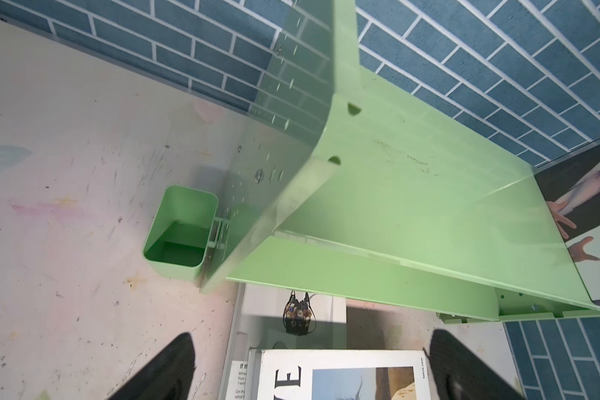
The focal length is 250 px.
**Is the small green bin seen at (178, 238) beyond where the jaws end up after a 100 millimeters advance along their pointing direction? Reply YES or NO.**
YES.

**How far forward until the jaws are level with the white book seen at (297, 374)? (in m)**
~0.117 meters.

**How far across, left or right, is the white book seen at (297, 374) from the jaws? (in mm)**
14 millimeters left.

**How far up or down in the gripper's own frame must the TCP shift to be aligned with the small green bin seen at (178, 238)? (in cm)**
12.6 centimeters down.

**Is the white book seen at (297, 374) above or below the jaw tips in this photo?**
Below.

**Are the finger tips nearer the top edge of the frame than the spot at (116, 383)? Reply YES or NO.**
YES.

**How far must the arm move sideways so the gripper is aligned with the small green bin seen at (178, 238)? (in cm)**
19.1 centimeters left.

